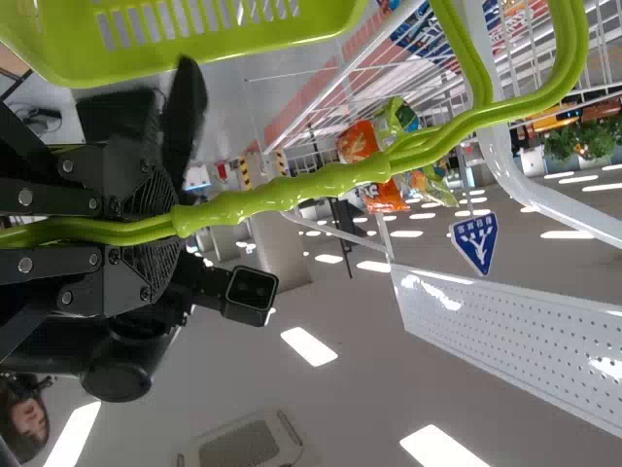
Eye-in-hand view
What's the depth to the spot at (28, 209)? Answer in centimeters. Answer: 11.8
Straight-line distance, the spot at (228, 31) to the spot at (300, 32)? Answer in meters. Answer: 0.063
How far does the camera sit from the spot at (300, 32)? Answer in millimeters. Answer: 338
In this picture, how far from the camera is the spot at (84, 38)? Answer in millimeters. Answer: 298
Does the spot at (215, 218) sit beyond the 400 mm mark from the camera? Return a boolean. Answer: false
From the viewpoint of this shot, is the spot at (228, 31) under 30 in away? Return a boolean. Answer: true
